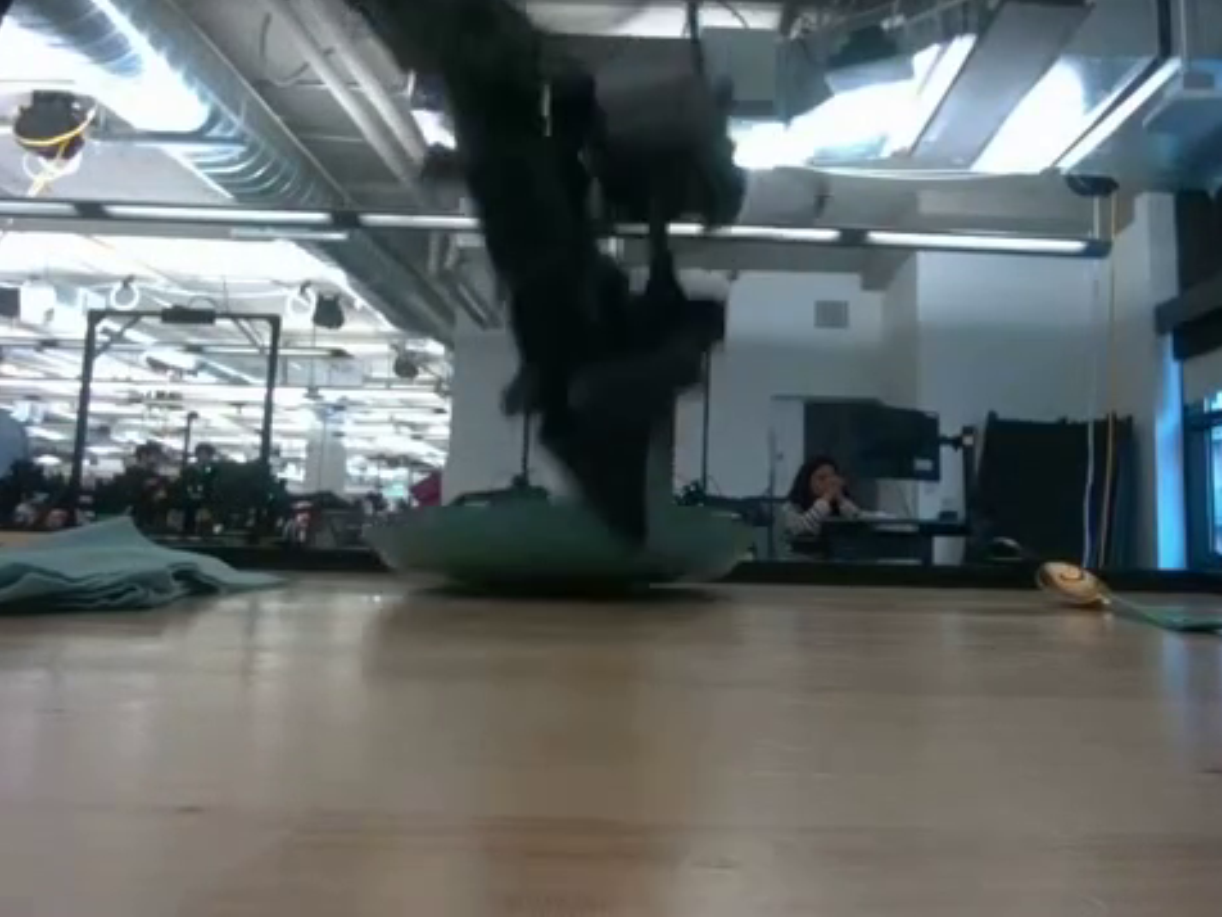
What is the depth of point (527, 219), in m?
0.392
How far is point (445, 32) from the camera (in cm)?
38.4
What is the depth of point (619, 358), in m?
0.345
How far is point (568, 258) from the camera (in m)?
0.398
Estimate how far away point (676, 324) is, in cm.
42.5
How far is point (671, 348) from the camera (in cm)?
35.1
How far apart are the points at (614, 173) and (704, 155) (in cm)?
4.4
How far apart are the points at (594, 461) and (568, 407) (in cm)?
6.3
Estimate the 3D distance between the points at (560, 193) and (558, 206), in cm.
0.7
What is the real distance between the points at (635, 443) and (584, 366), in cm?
8.9
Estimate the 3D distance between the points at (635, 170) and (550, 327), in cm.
8.4
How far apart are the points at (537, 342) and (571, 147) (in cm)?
9.6
